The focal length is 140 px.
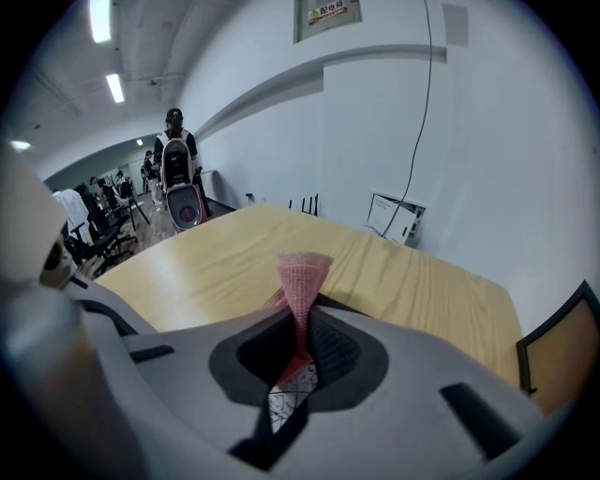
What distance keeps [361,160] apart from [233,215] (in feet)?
2.407

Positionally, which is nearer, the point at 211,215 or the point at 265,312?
the point at 265,312

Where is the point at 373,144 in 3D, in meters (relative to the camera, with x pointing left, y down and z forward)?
(-0.388, -0.486, 0.620)

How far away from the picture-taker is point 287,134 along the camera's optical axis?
103.0 centimetres

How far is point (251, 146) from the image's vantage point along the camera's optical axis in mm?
1366

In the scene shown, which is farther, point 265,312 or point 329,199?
point 329,199

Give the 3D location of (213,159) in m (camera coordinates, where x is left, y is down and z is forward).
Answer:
(1.558, -1.388, 2.126)

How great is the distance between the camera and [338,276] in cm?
16.9

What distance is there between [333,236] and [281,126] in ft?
4.071

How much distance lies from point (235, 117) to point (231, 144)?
38.0cm

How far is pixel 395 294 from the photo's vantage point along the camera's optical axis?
5.47 inches

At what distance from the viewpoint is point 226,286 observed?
152 millimetres

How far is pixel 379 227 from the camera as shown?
0.750 m

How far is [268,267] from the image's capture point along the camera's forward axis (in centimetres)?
18.1

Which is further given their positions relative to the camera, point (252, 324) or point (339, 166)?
point (339, 166)

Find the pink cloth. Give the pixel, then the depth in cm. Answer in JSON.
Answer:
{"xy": [302, 277], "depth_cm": 9.9}

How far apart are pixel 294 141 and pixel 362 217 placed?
800 millimetres

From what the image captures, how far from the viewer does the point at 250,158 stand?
1.468 metres
